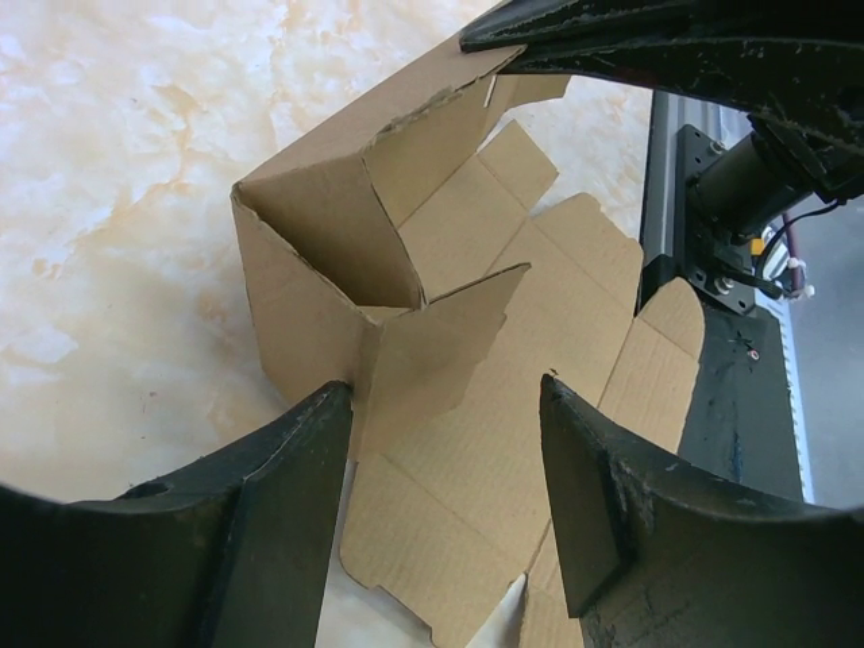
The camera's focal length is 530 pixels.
How far do the fingertips need to slide left or right to match up with the paper box near (375, 226)?

1.6 centimeters to the left.

tcp to the paper box near (375, 226) along the approach axis, how far

1.6 centimeters.

